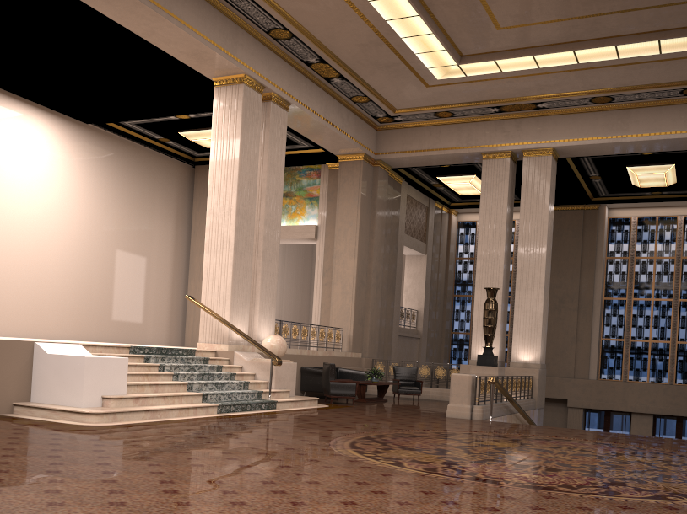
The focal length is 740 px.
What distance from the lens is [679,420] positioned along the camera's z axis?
74.2ft

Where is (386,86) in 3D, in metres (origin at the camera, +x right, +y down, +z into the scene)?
(0.98, -3.92, 17.89)

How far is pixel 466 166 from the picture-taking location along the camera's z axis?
2139 cm

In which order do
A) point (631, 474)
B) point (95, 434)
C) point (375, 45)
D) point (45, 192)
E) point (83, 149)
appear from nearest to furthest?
point (631, 474), point (95, 434), point (375, 45), point (45, 192), point (83, 149)

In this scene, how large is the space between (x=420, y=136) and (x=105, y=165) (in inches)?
322

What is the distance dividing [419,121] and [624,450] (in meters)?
12.1

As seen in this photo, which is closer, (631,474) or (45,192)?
(631,474)

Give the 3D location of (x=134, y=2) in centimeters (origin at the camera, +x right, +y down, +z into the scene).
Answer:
(-328, -395, 1217)

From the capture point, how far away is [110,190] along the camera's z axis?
19488 mm

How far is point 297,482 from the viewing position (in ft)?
18.8

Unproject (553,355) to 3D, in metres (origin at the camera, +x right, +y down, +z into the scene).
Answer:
(6.90, 3.24, 24.38)

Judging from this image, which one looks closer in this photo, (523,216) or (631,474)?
(631,474)

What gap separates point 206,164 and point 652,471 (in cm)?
1696

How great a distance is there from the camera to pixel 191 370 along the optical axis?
497 inches

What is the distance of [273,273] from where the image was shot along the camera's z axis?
52.0ft

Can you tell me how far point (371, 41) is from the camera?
1551 cm

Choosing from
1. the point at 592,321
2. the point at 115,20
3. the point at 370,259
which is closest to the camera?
the point at 115,20

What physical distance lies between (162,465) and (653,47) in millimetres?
13021

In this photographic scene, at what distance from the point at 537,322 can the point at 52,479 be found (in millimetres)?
14661

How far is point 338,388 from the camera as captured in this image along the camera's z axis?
15020mm

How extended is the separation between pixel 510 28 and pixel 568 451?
8.85m

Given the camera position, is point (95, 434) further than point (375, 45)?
No

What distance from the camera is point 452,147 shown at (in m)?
19.6
